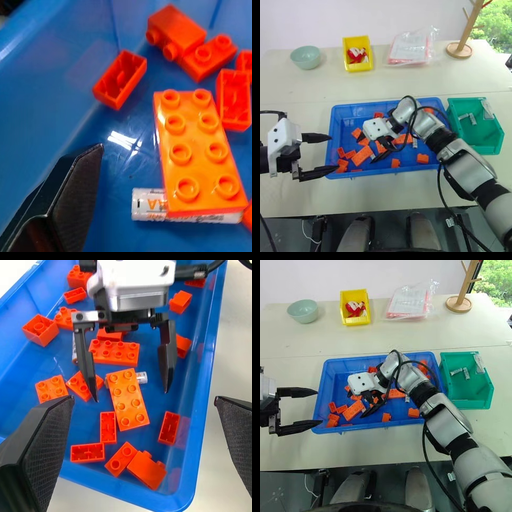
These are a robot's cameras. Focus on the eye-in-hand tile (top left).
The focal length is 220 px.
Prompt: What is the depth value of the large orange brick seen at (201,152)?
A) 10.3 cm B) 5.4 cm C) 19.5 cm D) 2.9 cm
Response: A

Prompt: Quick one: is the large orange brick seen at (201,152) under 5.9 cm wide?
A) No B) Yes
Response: B

